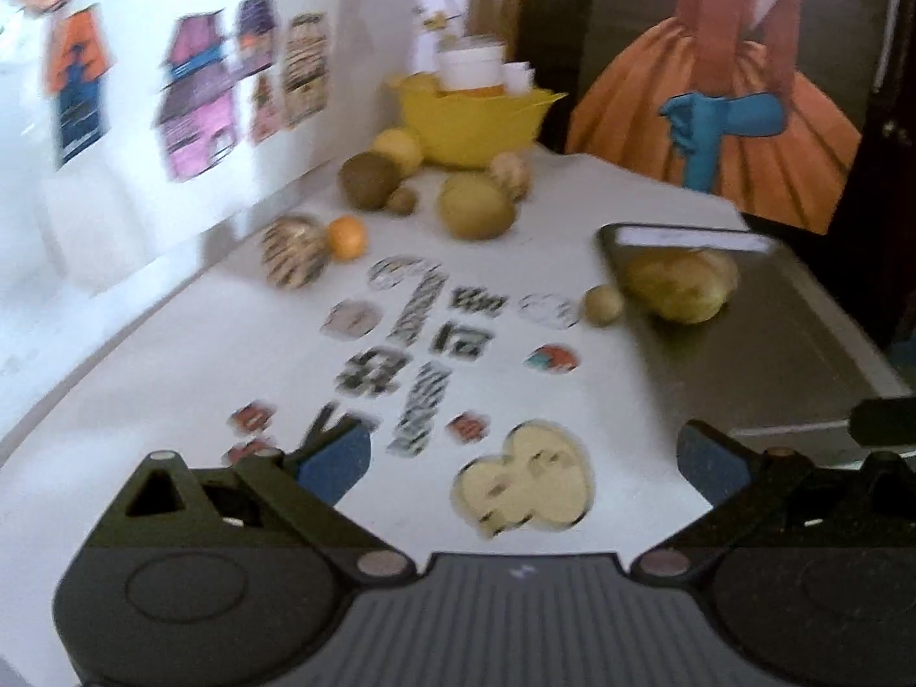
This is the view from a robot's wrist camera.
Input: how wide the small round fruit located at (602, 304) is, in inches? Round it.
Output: 1 inch.
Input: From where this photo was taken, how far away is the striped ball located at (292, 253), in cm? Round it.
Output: 28 centimeters.
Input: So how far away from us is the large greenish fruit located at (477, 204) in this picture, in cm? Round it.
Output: 38 centimeters.
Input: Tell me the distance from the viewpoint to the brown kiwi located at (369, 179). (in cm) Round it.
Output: 41 centimeters.
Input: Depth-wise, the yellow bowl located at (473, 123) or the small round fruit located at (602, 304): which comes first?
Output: The small round fruit.
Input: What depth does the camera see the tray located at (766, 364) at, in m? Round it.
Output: 0.30 meters.
